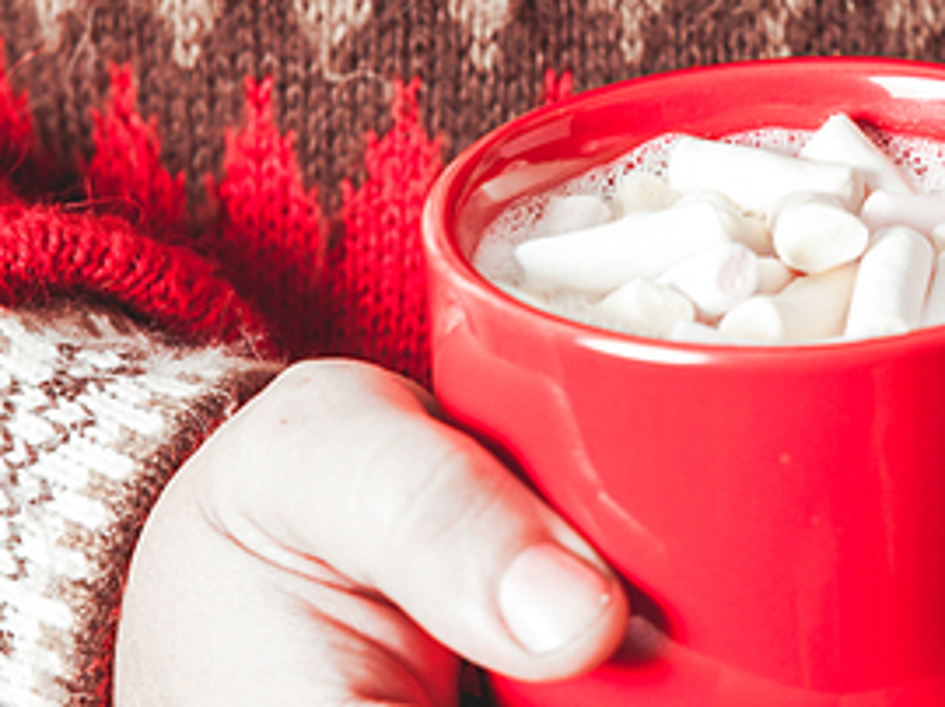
From where the camera stands, is the spot at x=621, y=691 or the spot at x=411, y=68 closer?
Answer: the spot at x=621, y=691
Distance between the spot at x=901, y=642 and the red mug at x=911, y=463 please
Answer in cm.
Answer: approx. 2.2 centimetres
Taking depth into account, what's the distance between the spot at x=733, y=642 and the marshmallow at x=621, y=250? Answer in cm.
Answer: approx. 4.6 centimetres
How far is the red mug from where the picture was taken? Answer in cm.
Answer: approx. 25.4 centimetres
What's the distance from my viewpoint to the marshmallow at x=621, y=250? Answer in cm.
Answer: approx. 27.7 centimetres
